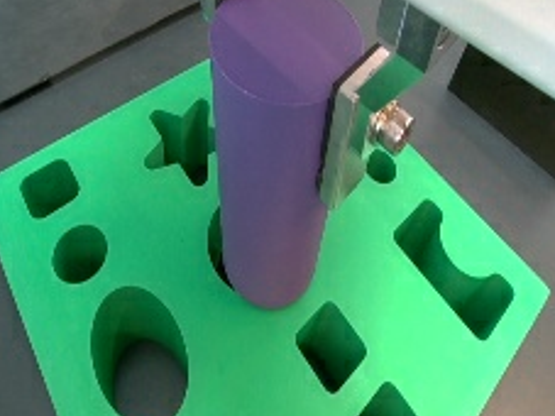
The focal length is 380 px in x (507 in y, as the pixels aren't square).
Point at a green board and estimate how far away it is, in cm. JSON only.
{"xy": [355, 397], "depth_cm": 17.5}
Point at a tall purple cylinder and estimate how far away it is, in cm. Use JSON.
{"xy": [277, 47], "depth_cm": 12.1}
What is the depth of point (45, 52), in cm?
31.4
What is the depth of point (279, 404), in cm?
17.0
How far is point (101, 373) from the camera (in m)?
0.19
